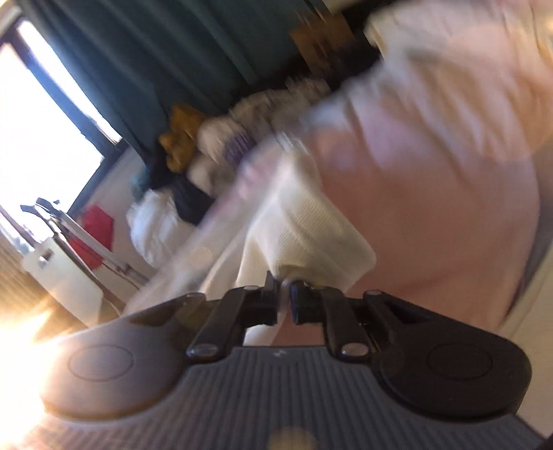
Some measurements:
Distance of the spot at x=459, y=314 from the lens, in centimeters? 11.6
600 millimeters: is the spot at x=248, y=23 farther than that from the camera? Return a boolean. True
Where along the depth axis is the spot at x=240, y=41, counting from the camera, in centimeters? 118.0
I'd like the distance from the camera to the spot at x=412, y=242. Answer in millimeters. 166
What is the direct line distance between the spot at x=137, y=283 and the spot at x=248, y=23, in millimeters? 1491
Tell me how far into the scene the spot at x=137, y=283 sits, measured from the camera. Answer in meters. 1.035
